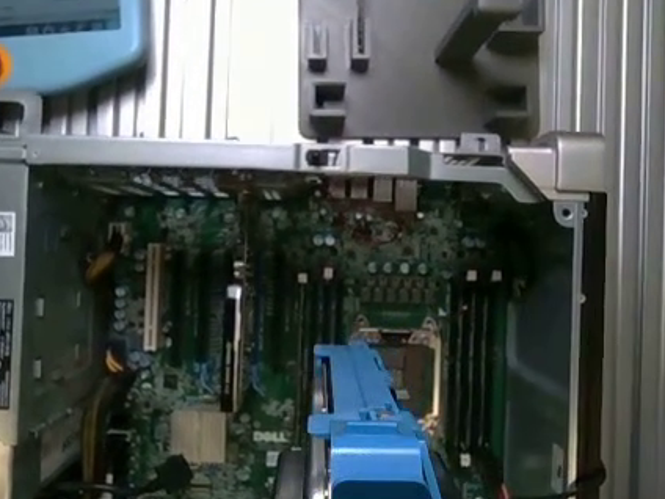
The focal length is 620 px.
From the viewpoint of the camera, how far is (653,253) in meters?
0.54

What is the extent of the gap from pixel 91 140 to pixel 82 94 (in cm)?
19.7

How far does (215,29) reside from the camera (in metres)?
0.53

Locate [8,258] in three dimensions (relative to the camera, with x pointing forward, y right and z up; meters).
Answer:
(0.355, -0.190, -0.005)

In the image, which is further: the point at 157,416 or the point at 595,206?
the point at 157,416

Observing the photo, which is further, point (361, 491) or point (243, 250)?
point (243, 250)

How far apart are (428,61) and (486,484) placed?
0.36 m

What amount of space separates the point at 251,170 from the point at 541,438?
274mm

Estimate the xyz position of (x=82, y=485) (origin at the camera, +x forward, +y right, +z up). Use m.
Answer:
(0.417, -0.171, -0.161)

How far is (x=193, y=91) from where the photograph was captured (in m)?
0.53

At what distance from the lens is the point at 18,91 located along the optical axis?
1.272 ft

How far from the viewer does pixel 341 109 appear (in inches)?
20.53

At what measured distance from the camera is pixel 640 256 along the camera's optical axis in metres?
0.54

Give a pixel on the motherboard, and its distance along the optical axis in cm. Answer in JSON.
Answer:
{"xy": [283, 248], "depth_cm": 50.7}

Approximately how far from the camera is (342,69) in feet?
1.72

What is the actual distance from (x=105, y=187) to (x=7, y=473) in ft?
0.65

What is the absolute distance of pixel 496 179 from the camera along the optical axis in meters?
0.38

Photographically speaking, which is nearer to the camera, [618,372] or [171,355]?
[171,355]
